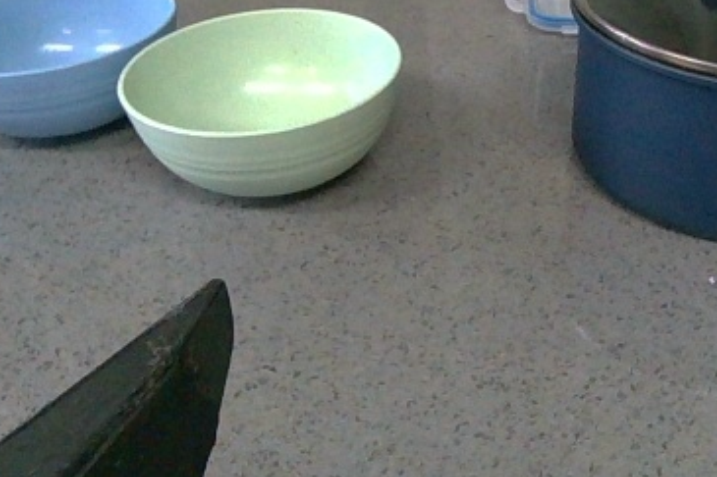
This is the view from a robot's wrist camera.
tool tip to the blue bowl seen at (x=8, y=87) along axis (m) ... 0.27
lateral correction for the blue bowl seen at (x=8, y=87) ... left
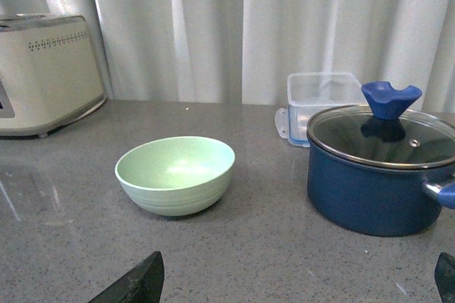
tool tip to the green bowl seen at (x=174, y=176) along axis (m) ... 0.31
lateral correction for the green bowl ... left
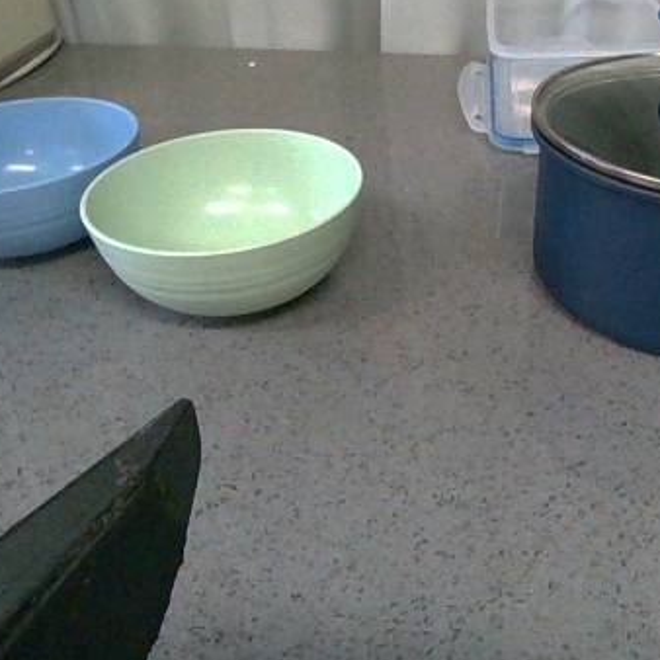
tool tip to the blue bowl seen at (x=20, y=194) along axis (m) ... 0.27
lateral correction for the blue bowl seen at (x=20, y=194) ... left
